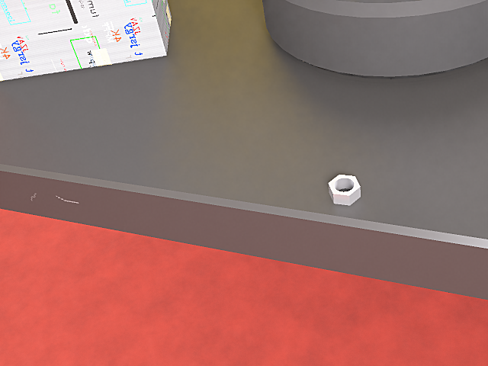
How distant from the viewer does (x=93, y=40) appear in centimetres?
29.8

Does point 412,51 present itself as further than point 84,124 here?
No

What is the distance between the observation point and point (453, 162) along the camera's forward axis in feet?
0.73

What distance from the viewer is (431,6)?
0.24m

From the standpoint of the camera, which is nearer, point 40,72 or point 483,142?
point 483,142

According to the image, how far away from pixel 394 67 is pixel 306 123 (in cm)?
4.3

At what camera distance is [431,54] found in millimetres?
249

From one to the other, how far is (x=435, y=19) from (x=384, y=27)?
19 mm

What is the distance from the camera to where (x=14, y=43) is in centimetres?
29.8

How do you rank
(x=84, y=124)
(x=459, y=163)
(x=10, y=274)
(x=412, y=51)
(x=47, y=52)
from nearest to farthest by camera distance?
(x=459, y=163) → (x=412, y=51) → (x=84, y=124) → (x=47, y=52) → (x=10, y=274)

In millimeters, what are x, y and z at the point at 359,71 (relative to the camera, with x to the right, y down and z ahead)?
(48, -46, 261)

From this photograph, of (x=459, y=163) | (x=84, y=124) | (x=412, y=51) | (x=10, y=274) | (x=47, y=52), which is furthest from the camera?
(x=10, y=274)

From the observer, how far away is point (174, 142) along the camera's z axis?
0.836 ft

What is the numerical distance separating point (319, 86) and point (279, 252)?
7.7 centimetres

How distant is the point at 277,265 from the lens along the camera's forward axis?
1.12 meters

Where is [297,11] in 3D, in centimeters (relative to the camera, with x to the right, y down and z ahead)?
(2.2, -7.1, 26.0)

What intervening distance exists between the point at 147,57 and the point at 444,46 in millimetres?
139

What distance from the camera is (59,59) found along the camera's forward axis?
304mm

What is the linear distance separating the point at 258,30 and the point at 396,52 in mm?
83

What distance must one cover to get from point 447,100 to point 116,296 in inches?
37.79

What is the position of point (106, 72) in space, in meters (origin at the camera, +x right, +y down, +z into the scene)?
(-0.067, -0.054, 0.304)

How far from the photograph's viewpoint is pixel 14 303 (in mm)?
1150

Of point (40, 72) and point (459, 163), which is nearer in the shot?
point (459, 163)
